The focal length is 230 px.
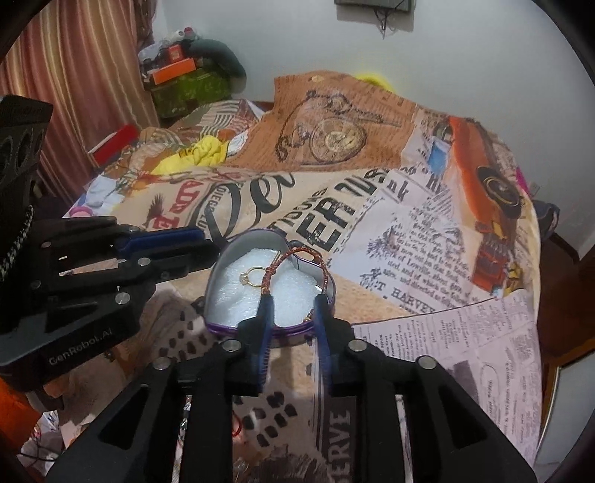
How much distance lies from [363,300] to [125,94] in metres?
1.93

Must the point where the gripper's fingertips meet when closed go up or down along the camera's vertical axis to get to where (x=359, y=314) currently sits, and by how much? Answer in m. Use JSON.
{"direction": "down", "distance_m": 0.022}

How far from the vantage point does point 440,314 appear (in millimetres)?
174

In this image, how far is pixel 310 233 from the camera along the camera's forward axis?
0.793ft

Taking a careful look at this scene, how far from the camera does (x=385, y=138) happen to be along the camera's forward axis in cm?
41.4

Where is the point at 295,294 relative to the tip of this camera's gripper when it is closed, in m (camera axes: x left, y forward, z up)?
(-0.004, 0.049, -0.002)

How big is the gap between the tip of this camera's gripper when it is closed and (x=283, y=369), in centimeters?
6.3

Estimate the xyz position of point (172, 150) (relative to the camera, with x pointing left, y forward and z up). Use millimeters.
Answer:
(439, 730, 357)

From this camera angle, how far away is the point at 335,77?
520 mm

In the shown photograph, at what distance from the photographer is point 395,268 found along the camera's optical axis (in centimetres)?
20.9

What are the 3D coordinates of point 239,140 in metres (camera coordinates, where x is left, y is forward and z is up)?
(0.150, 0.629, 0.315)

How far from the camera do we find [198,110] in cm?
95.8

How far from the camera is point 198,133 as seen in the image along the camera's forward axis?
2.756 ft

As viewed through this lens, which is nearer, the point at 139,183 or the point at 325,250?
the point at 325,250

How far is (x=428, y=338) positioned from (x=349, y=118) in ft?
1.63

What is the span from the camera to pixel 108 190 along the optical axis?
0.59m

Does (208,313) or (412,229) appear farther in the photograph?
(412,229)

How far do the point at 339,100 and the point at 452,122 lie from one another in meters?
0.35

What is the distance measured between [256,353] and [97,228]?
0.13 metres

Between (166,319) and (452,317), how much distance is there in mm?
264

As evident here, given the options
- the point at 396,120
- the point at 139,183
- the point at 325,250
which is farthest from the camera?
the point at 396,120

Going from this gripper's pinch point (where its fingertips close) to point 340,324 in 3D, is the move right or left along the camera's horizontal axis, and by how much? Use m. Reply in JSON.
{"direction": "right", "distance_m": 0.021}

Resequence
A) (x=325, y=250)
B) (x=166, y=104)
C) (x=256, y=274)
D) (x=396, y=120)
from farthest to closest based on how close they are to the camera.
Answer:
(x=166, y=104)
(x=396, y=120)
(x=325, y=250)
(x=256, y=274)

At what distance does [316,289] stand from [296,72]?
1480 millimetres

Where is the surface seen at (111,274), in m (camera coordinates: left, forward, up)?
(0.082, 0.082, -0.013)

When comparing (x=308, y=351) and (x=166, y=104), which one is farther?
(x=166, y=104)

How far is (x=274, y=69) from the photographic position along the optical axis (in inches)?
46.59
